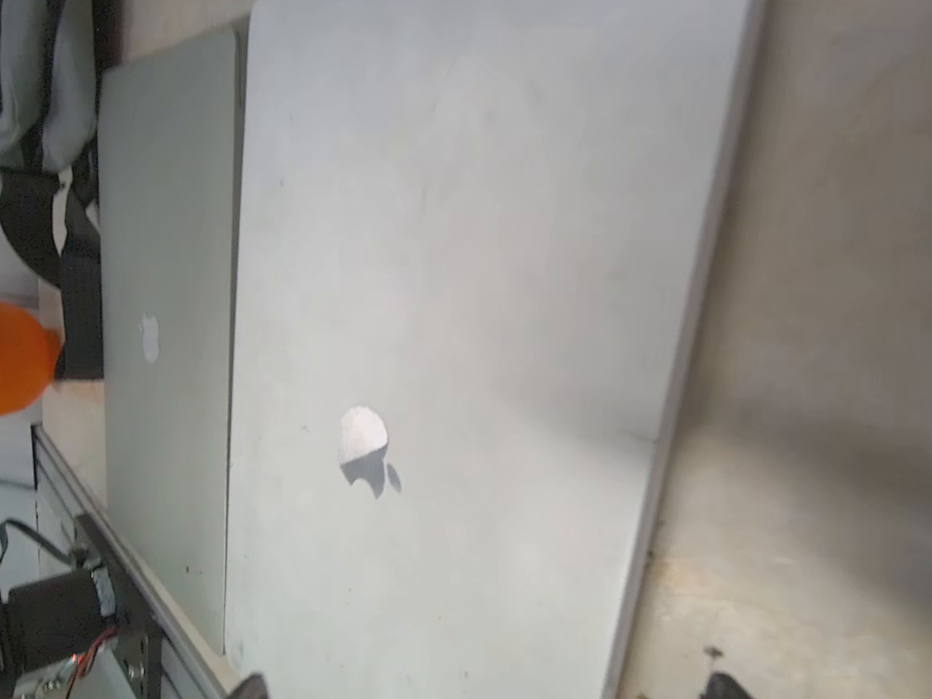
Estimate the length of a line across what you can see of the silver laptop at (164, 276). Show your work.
True size ≈ 30.4 cm
Opposite edges: (154, 572), (173, 47)
Size in the image = √((173 - 154)² + (572 - 47)²) = 525 px
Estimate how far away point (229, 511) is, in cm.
28.8
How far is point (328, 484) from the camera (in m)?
0.225
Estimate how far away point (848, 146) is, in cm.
10.4
